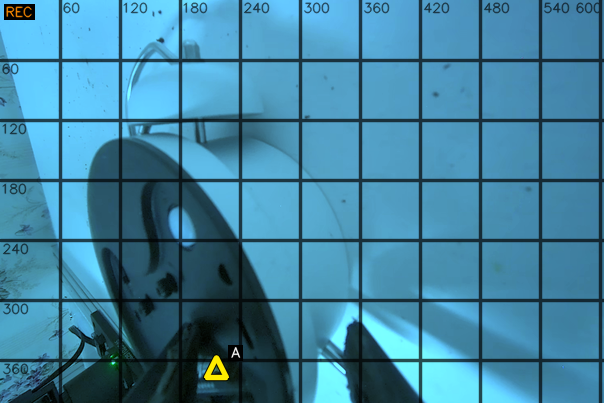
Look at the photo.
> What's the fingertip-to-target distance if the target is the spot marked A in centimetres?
Approx. 1.9 cm.
